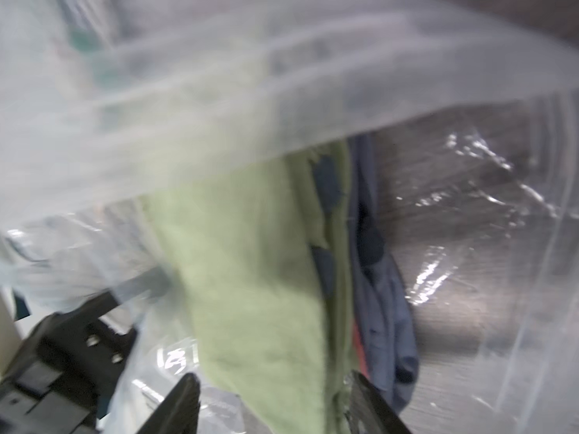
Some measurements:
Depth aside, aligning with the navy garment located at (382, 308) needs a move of 4.6 cm right and 0.2 cm up.
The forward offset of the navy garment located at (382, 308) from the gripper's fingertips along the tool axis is 3.6 cm.
